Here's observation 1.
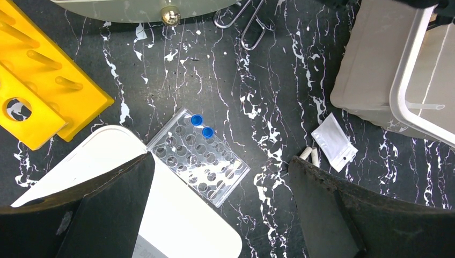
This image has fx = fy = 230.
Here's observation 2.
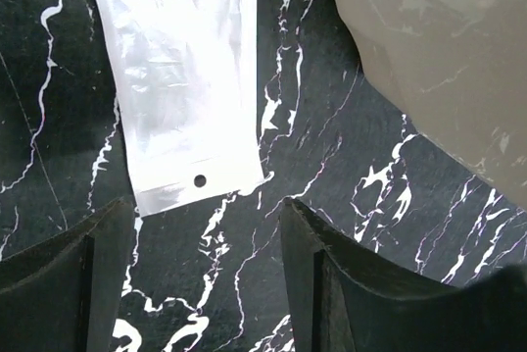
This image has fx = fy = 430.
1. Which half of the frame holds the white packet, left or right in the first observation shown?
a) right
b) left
a
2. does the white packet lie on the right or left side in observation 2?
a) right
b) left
b
